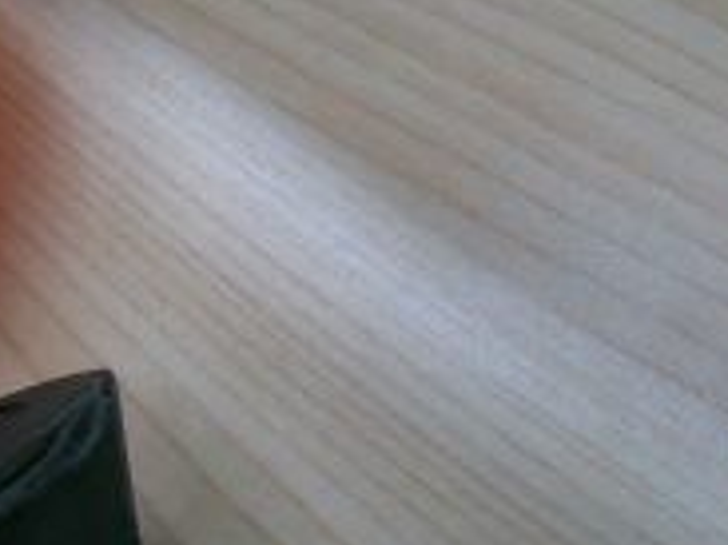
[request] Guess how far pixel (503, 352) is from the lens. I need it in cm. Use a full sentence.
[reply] The distance between the lens and pixel (503, 352) is 10.7 cm.
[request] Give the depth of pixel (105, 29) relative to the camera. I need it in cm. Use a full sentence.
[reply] Looking through the camera, pixel (105, 29) is about 13.7 cm away.
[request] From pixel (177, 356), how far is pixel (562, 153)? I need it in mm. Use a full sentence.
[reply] Pixel (177, 356) and pixel (562, 153) are 58 mm apart.
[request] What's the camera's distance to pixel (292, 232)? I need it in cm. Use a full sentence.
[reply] From where the picture was taken, pixel (292, 232) is about 11.8 cm away.
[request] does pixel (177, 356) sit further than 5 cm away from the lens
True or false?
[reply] true
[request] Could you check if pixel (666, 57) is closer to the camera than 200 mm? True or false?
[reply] true
